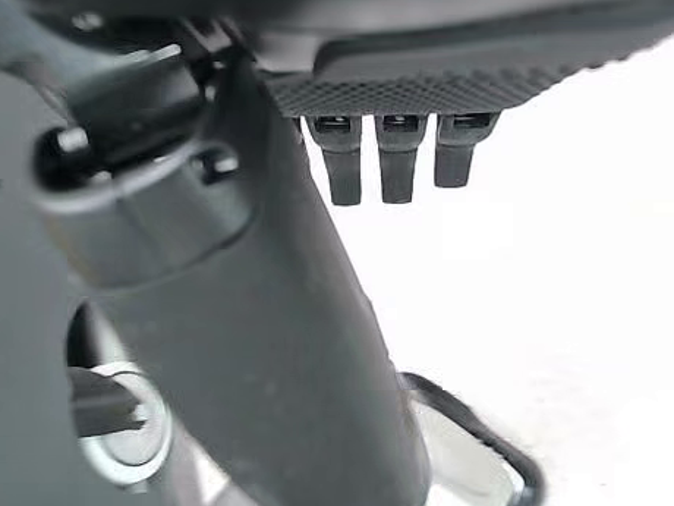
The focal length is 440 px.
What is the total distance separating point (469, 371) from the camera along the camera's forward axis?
0.49m

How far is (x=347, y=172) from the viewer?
155 mm

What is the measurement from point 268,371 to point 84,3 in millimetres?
53

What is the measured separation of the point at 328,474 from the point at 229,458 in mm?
22

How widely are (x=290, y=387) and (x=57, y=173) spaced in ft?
0.15

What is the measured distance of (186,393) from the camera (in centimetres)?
6.7

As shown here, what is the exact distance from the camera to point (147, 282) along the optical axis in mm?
55

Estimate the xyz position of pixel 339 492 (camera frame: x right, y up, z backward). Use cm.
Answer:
(0.0, -4.9, -9.3)

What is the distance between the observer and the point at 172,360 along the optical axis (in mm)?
63

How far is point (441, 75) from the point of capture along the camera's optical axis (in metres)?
0.07

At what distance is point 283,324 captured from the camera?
6.5cm

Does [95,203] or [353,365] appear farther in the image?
[353,365]

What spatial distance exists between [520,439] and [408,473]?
1.369ft

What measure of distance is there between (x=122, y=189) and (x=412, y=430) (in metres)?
0.09

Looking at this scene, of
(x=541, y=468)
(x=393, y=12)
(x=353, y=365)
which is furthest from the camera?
(x=541, y=468)

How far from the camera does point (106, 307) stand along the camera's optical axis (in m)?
0.06

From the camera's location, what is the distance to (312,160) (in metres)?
0.16

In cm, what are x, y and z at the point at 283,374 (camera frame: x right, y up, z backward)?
(-0.9, -1.9, -7.0)

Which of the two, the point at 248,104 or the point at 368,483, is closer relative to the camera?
the point at 248,104

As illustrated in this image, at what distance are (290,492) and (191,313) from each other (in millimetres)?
48

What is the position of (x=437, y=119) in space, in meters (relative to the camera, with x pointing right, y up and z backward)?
(0.030, 0.040, -0.129)

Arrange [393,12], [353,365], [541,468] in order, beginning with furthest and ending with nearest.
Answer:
1. [541,468]
2. [353,365]
3. [393,12]
